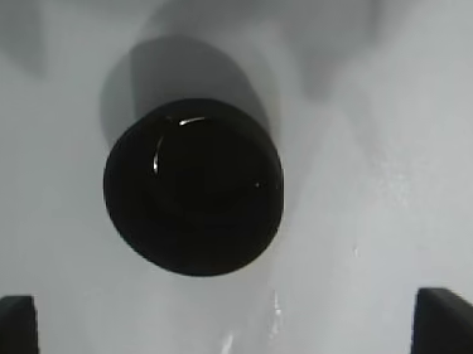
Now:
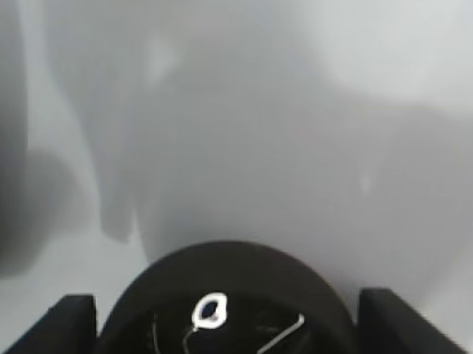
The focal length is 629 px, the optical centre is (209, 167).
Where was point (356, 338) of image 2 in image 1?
on the gripper
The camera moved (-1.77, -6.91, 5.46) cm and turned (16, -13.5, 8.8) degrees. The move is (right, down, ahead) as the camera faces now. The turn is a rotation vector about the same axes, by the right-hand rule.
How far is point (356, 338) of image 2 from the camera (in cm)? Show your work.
In image 1: it moves with the camera, so can't triangulate
Depth ≈ 9.6 cm
